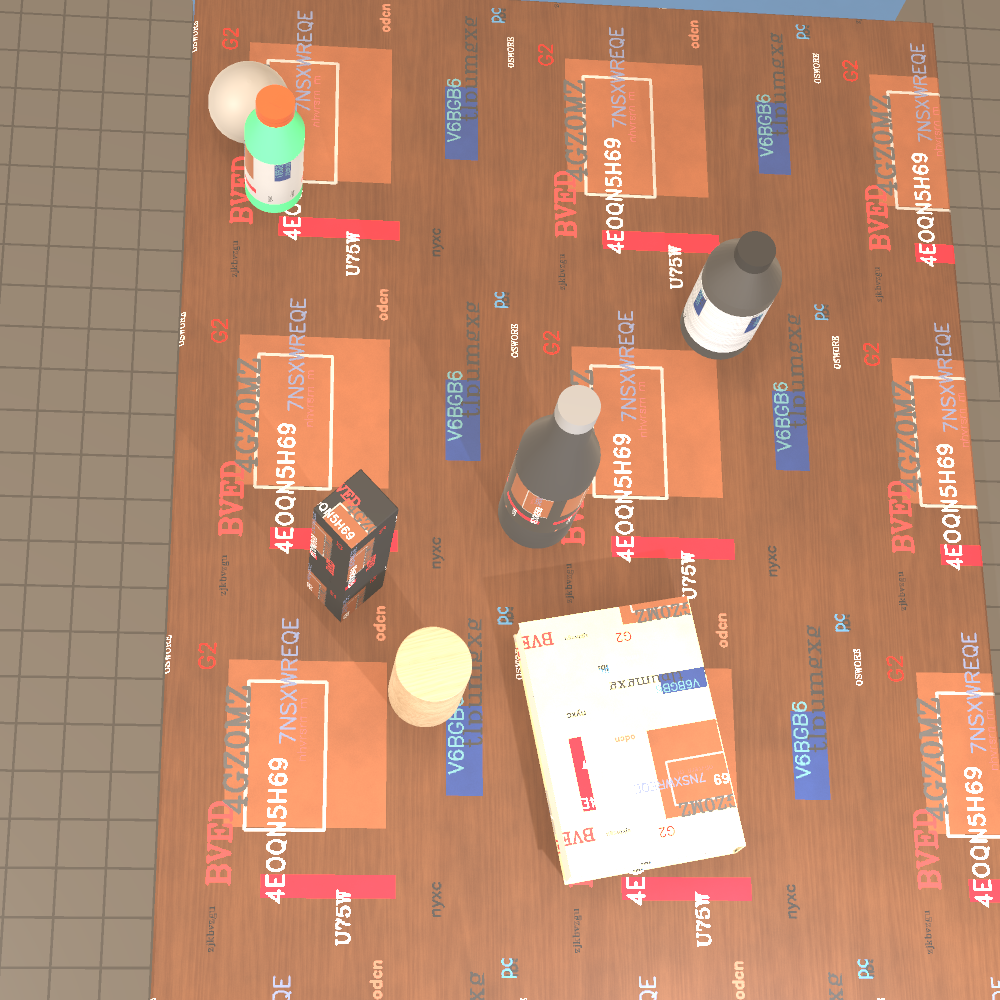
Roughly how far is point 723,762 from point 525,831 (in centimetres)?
15.7

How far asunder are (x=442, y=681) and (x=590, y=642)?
0.444 ft

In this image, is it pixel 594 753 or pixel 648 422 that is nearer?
pixel 594 753

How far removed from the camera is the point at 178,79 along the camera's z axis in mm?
2568

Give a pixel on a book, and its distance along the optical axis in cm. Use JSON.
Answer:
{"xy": [627, 740], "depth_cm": 153.3}

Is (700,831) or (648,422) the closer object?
(700,831)

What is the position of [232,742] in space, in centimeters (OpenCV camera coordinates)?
(-20.1, 18.2, 153.3)

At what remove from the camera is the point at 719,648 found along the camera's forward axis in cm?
160.1

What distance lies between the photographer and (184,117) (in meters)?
2.552

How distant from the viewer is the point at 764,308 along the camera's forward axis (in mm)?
1599

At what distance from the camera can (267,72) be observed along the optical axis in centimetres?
165.3

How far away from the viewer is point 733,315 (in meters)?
1.600

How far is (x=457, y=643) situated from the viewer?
149.0cm

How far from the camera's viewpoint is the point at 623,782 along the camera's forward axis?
1522 mm

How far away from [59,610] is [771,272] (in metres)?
1.078

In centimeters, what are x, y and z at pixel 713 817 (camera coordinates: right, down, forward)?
(15.9, 23.6, 152.1)

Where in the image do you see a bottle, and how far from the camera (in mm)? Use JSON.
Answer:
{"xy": [731, 296], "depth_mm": 1582}

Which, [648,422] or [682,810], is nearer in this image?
[682,810]

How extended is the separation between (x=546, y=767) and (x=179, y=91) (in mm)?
1323
